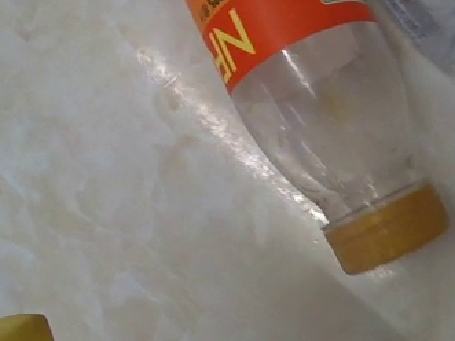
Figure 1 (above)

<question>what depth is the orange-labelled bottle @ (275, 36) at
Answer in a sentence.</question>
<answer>Relative to the camera, the orange-labelled bottle @ (275, 36) sits at a depth of 164 millimeters.</answer>
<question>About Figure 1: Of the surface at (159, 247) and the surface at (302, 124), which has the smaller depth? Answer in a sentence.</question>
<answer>Between the surface at (302, 124) and the surface at (159, 247), the nearer to the camera turns out to be the surface at (302, 124).</answer>
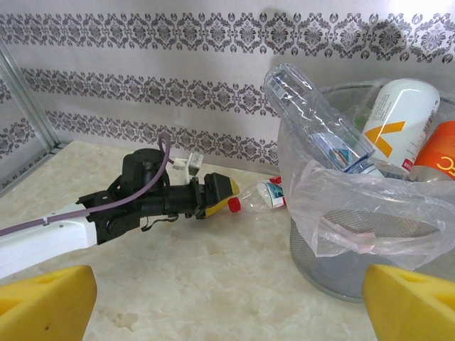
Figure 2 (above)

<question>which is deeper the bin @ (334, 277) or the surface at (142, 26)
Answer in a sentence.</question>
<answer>Between the bin @ (334, 277) and the surface at (142, 26), the object deeper in the scene is the surface at (142, 26).</answer>
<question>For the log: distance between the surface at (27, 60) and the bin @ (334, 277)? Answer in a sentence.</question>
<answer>The 3D distance between the surface at (27, 60) and the bin @ (334, 277) comes to 911 millimeters.</answer>
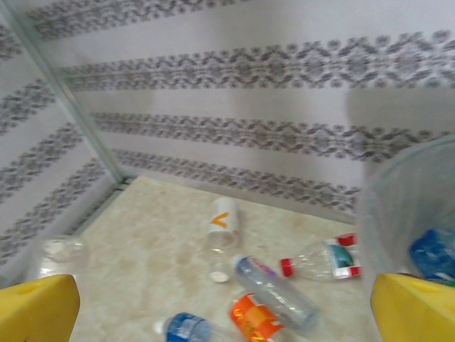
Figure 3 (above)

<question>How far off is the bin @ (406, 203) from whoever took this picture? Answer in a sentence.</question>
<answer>From the lens, the bin @ (406, 203) is about 360 millimeters away.</answer>
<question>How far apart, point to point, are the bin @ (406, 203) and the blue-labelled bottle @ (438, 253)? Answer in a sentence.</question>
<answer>As the crow flies, the bin @ (406, 203) to the blue-labelled bottle @ (438, 253) is 80 millimeters.</answer>
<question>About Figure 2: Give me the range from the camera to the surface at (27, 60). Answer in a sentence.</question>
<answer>Measured from the camera, the surface at (27, 60) is 753 millimeters away.</answer>
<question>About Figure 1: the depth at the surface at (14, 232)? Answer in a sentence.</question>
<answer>The distance between the camera and the surface at (14, 232) comes out to 259 millimeters.</answer>
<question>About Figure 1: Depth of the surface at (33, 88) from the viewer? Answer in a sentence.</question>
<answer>The depth of the surface at (33, 88) is 265 millimeters.</answer>
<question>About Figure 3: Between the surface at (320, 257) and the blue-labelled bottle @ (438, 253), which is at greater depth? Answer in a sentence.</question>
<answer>Of the two, the surface at (320, 257) and the blue-labelled bottle @ (438, 253), the farther is the surface at (320, 257).</answer>
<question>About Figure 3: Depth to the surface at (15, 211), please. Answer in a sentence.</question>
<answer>The surface at (15, 211) sits 774 millimeters from the camera.</answer>
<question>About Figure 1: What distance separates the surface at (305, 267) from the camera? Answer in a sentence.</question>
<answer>The surface at (305, 267) sits 212 millimeters from the camera.</answer>
